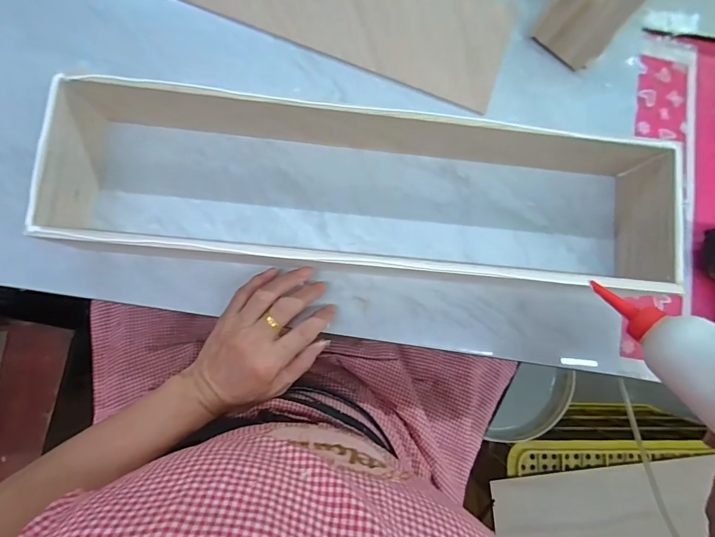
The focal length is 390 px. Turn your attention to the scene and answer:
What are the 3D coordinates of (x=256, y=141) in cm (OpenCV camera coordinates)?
(-10.8, -13.5, 41.0)

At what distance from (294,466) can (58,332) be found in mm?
582

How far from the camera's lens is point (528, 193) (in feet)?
1.379

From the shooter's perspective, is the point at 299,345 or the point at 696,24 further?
the point at 696,24

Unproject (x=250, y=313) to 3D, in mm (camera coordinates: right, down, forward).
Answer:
(-95, 40, 343)

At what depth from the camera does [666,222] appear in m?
0.359

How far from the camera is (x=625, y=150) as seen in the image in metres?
0.412

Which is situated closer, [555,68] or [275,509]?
[275,509]

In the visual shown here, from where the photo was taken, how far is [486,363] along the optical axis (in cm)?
48.7

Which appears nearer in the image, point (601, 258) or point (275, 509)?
point (275, 509)

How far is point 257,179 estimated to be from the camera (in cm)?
40.3

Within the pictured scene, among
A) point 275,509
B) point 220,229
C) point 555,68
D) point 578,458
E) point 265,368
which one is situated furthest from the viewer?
point 578,458

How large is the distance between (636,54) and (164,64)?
0.535 meters

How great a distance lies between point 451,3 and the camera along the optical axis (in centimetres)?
43.7

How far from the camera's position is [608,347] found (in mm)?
411

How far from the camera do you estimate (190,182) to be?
391 mm

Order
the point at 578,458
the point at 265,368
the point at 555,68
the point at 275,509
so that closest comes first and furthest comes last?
1. the point at 275,509
2. the point at 265,368
3. the point at 555,68
4. the point at 578,458

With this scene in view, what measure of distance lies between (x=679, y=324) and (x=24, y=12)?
2.128ft

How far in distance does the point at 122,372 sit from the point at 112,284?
138 mm

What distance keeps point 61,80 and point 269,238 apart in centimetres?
21.5

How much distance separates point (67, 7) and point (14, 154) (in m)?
0.158

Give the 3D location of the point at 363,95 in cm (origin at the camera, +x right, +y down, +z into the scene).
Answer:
(0.7, -18.7, 41.9)

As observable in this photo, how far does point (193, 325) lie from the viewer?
0.507 m
